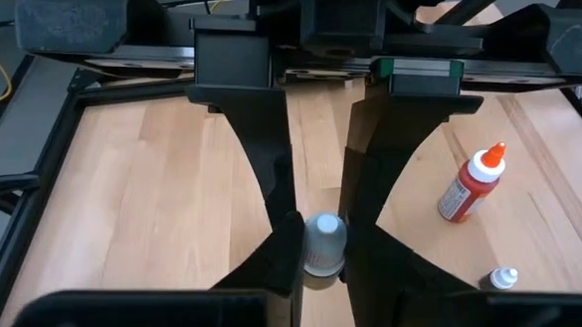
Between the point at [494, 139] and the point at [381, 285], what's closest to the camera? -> The point at [381, 285].
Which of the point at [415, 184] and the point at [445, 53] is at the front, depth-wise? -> The point at [445, 53].
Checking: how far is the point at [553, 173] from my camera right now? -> Approx. 37.9 cm.
